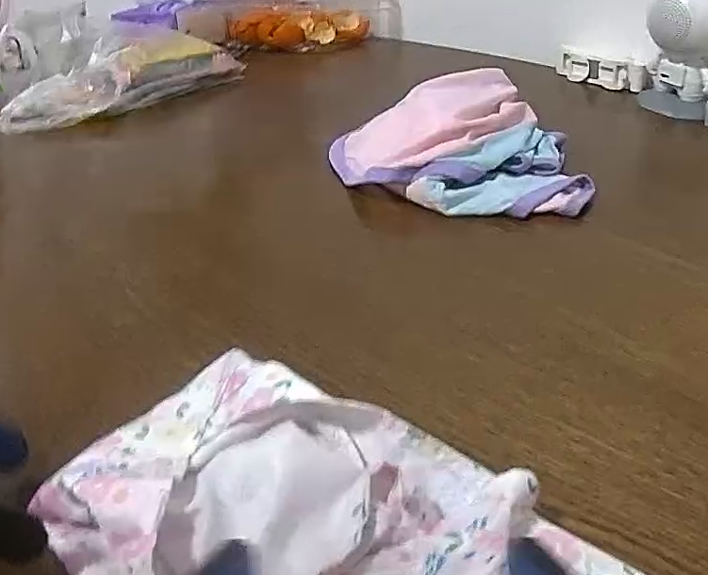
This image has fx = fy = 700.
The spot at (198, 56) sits 0.771 m from the camera.
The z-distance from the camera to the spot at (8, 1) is 2.007 m.
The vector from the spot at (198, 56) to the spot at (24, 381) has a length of 0.543 m.
